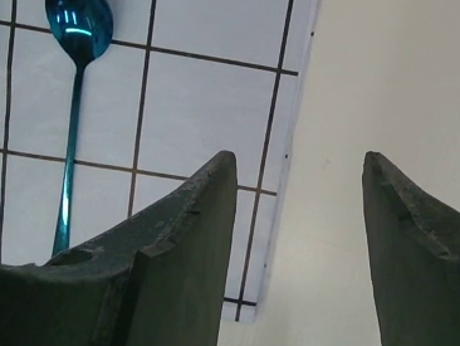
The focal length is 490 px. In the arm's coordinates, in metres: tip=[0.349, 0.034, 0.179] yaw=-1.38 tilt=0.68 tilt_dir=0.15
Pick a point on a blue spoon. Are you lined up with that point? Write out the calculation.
Blue spoon: at (78, 10)
Spot straight below the gripper: (289, 73)
Error right in the image ≈ -0.118 m
Error up in the image ≈ 0.041 m
Image right, in the arm's axes = (cos(yaw), sin(yaw)) = (cos(-1.38), sin(-1.38)) = (0.190, -0.982)
Image up, in the arm's axes = (-sin(yaw), cos(yaw)) = (0.982, 0.190)
Move = error right × image right + error up × image up = -0.118 × (0.190, -0.982) + 0.041 × (0.982, 0.190) = (0.018, 0.124) m
Goal = tip + move = (0.349, 0.034) + (0.018, 0.124) = (0.367, 0.158) m
Distance to move = √(0.018² + 0.124²) = 0.125 m
Lined up (within 0.02 m)? 0.125 ≥ 0.02, so no
